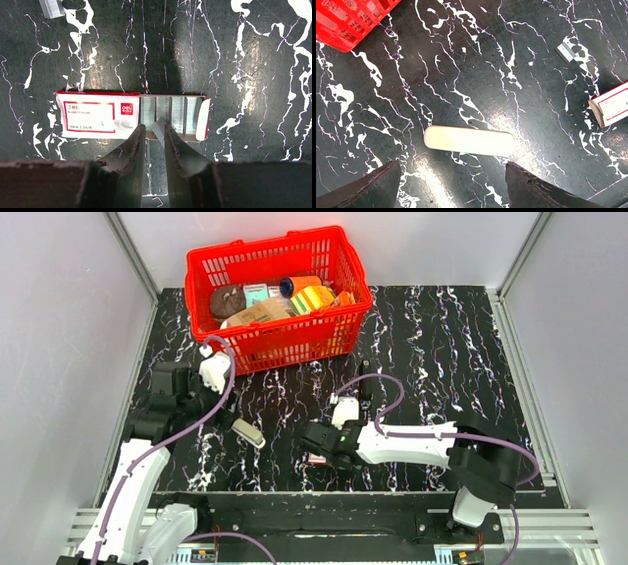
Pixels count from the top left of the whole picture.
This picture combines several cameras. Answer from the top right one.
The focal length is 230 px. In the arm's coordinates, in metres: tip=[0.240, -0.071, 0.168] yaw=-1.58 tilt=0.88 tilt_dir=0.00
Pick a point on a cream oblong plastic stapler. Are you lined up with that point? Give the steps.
Cream oblong plastic stapler: at (468, 140)
Going straight down, the gripper lands at: (453, 152)
Gap right in the image ~ 0.018 m
Gap up in the image ~ 0.016 m
Image right, in the arm's axes = (cos(yaw), sin(yaw)) = (cos(-1.58), sin(-1.58)) = (-0.009, -1.000)
Image up, in the arm's axes = (-sin(yaw), cos(yaw)) = (1.000, -0.009)
Move = gap right * image right + gap up * image up = 0.018 * (-0.009, -1.000) + 0.016 * (1.000, -0.009) = (0.016, -0.018) m
Goal = tip + move = (0.240, -0.071) + (0.016, -0.018) = (0.256, -0.089) m
Length of the move = sqrt(0.016**2 + (-0.018)**2) = 0.024 m
Lined up (within 0.02 m)? 0.024 >= 0.02, so no
